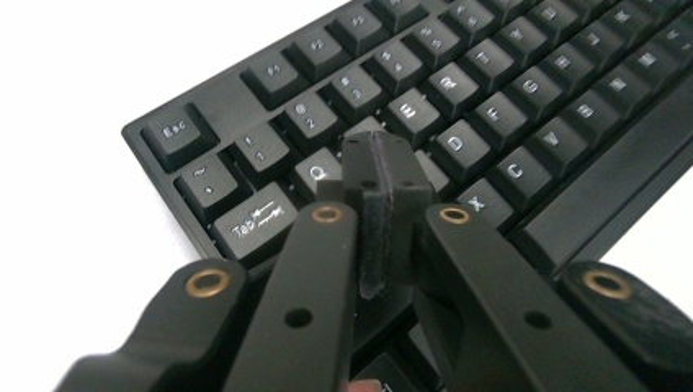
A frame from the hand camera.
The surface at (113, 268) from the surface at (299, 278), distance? Looks like 0.087 m.
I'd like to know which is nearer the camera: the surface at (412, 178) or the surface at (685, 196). The surface at (412, 178) sits closer.
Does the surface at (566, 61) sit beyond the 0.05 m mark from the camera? yes
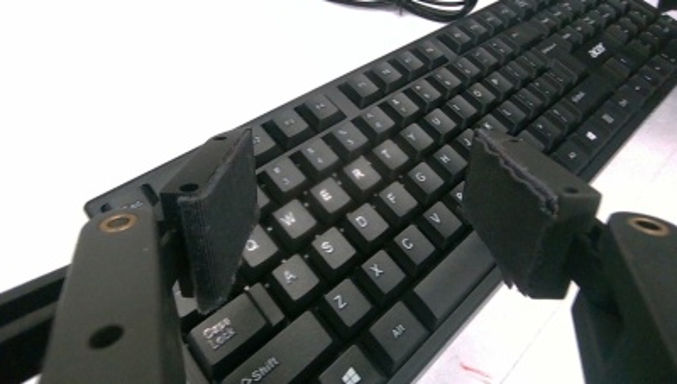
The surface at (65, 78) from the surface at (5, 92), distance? Looks like 0.025 m.
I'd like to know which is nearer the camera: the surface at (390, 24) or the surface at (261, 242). The surface at (261, 242) sits closer.
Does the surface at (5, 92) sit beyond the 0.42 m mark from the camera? no
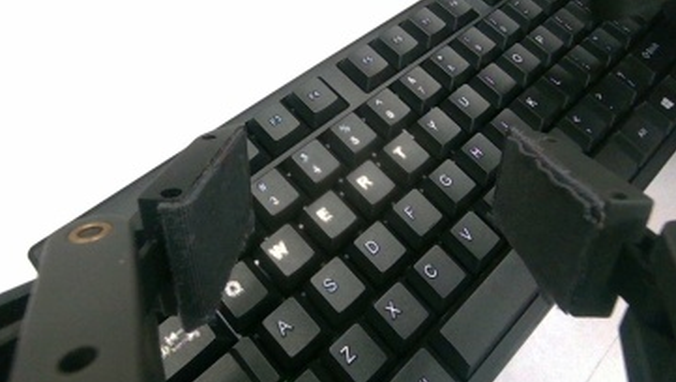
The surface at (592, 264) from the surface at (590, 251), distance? Looks like 0.003 m.
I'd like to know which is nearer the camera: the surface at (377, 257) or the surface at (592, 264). The surface at (592, 264) sits closer.
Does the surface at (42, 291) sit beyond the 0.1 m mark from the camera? no
